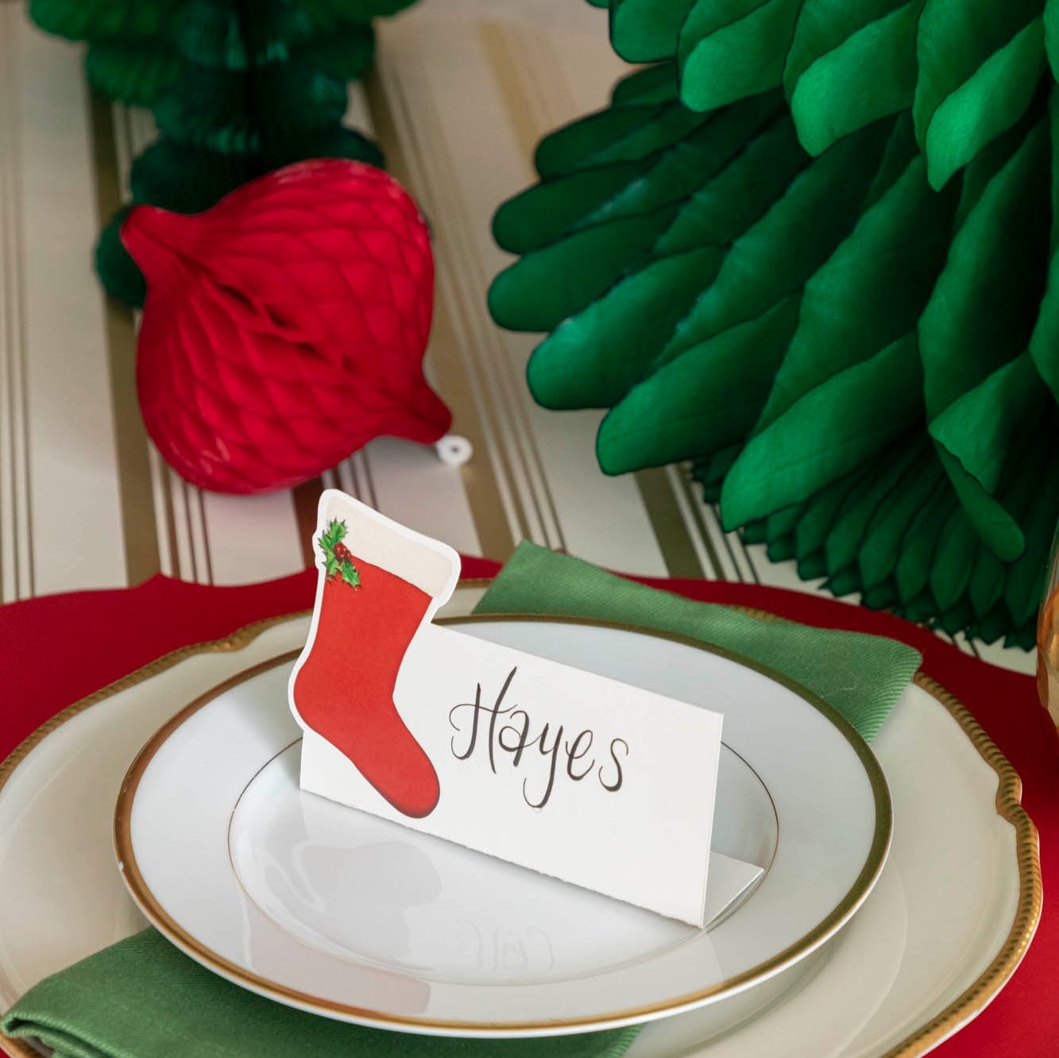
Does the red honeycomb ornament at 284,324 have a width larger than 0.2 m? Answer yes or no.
No
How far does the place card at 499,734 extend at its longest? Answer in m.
0.123 m
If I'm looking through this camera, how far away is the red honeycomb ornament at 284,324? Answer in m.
0.767 m
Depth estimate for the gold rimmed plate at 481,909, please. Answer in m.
0.525 m
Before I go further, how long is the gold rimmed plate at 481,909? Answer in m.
0.178 m
